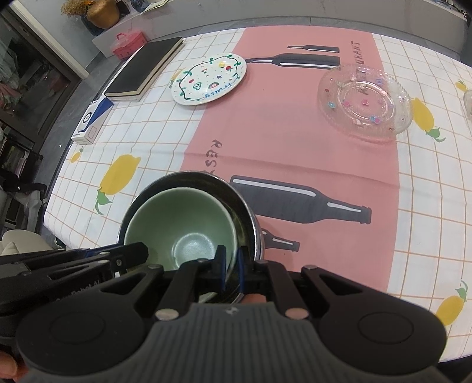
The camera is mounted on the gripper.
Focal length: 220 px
Measured from the camera, the green bowl at x=180, y=227 is 19 cm away.
Measured from the camera, the steel bowl at x=236, y=194 is 16 cm away.
Measured from the camera, pixel x=162, y=93 is 41 cm away.
Measured from the camera, pixel x=94, y=215 is 35 cm away.
Measured from the camera, pixel x=415, y=232 is 19 cm away.
Measured from the camera, pixel x=345, y=215 is 23 cm away.
